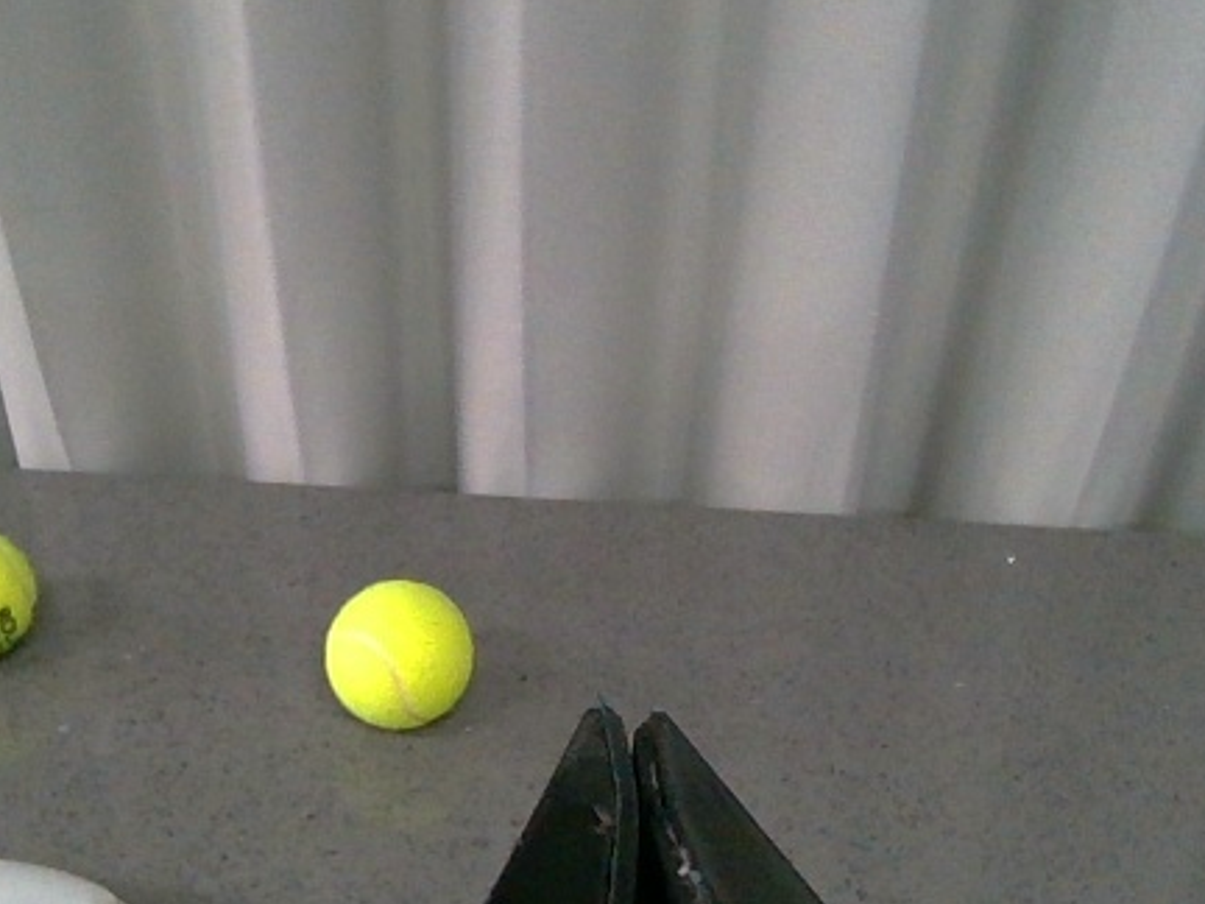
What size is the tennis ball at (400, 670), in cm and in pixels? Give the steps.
Physical span ≈ 6.7 cm
Edge pixels: (400, 581), (400, 729)
Span in the image = 729 − 581 = 148 px
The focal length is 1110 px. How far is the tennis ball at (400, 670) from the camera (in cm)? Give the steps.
Distance from the camera = focal length × physical span / span in the image = 1110 × 6.7 / 148 = 50.2 cm
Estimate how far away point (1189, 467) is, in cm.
71.2
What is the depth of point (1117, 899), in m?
0.441
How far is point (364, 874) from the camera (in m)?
0.447
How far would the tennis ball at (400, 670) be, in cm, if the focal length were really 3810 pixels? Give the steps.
Distance from the camera = focal length × physical span / span in the image = 3810 × 6.7 / 148 = 172.5 cm
